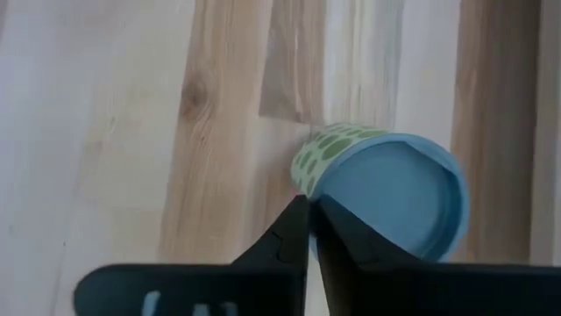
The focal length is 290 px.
For the blurred can at <385, 193>, what's the left/right correction for the gripper?
Answer: Right: 0.033 meters
What's the forward offset of the blurred can at <385, 193> from the fingertips along the tool axis?
Answer: 0.013 meters
